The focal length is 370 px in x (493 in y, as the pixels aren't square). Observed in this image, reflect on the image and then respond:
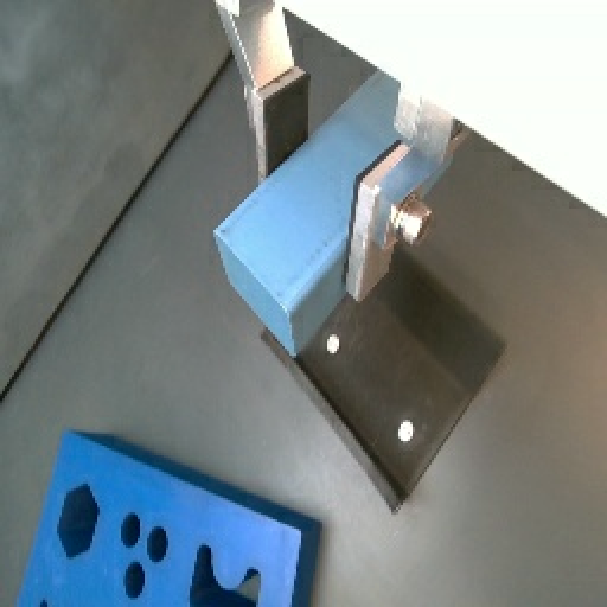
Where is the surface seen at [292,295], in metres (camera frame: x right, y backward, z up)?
(-0.001, -0.130, 0.003)

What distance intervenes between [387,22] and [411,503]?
0.841 feet

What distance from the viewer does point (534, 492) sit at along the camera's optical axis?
24.8cm

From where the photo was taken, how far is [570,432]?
0.249 m

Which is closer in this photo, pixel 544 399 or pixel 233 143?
pixel 544 399

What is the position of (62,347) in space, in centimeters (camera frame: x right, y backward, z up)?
(-26.7, -42.1, -3.6)

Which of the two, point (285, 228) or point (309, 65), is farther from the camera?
point (309, 65)

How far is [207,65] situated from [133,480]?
33.7 cm

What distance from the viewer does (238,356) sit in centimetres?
34.5

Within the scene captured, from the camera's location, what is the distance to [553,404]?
0.256 metres

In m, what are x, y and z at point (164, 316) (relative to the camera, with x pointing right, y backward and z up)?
(-0.136, -0.383, -0.008)

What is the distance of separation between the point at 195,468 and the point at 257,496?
6.6cm

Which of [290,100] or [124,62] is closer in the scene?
[290,100]

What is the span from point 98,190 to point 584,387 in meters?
0.472

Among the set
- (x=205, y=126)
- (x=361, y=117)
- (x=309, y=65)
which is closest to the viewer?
(x=361, y=117)

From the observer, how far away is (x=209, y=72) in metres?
0.423

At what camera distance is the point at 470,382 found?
0.870ft

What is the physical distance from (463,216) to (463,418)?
0.123 meters

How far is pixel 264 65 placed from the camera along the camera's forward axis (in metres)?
0.136

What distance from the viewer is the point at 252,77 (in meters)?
0.134

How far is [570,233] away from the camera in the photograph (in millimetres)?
276

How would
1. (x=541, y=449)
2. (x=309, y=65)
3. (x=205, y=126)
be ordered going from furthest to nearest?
(x=205, y=126), (x=309, y=65), (x=541, y=449)

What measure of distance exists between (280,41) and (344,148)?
0.040 metres
